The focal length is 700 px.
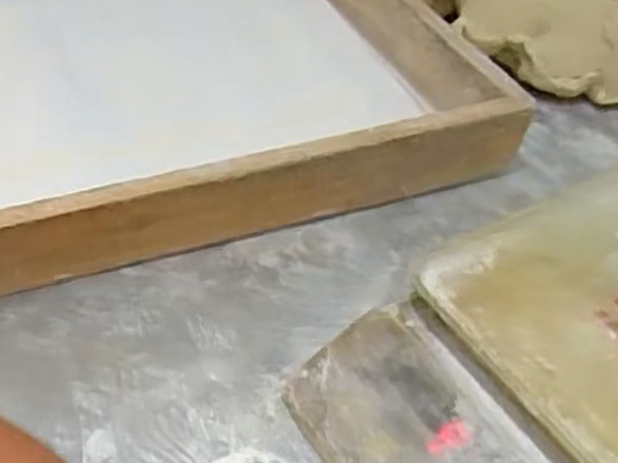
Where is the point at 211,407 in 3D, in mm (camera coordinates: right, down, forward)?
(-69, 119, 479)

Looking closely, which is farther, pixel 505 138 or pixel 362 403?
pixel 505 138

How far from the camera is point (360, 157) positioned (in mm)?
573

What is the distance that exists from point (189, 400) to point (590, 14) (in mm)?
549

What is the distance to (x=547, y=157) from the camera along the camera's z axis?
2.369 feet

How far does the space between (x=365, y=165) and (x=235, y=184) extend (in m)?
0.113

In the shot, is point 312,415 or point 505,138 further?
point 505,138

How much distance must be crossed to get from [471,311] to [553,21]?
1.398 ft

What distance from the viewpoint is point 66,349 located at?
487 mm

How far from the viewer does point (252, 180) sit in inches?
20.88

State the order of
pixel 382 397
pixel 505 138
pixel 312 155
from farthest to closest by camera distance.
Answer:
pixel 505 138, pixel 312 155, pixel 382 397

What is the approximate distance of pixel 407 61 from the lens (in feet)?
2.599

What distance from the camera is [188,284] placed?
0.550m

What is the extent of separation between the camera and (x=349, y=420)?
46.4cm

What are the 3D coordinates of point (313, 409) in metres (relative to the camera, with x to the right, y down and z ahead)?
(-0.002, 0.114, 0.473)

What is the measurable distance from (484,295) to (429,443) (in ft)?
0.305

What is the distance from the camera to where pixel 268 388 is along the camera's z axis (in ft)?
1.635

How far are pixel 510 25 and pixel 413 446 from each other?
48.9 centimetres

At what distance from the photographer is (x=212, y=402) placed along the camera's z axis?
482 mm

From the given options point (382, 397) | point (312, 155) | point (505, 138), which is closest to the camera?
point (382, 397)

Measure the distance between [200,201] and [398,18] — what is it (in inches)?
14.32

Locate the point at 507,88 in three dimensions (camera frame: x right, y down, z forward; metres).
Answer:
(0.158, -0.122, 0.644)
